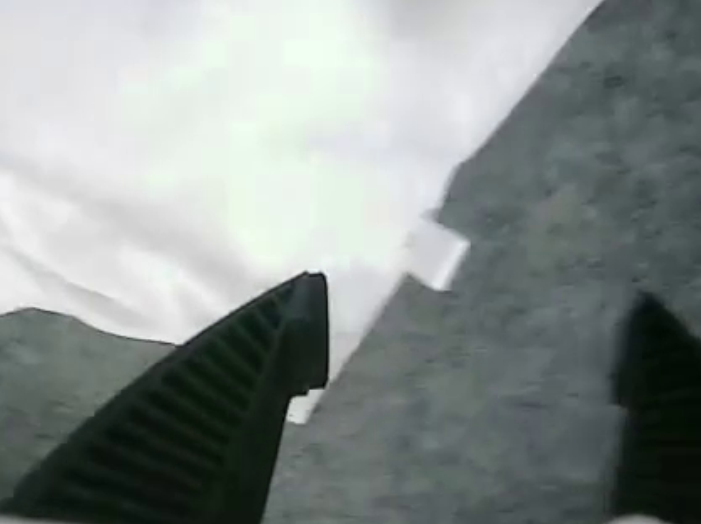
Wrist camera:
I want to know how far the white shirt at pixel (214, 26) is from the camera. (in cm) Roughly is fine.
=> 19 centimeters
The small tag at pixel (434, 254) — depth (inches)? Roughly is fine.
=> 8 inches
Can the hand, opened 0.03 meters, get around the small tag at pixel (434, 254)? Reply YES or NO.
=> YES
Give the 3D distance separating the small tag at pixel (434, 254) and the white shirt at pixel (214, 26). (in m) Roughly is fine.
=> 0.09 meters
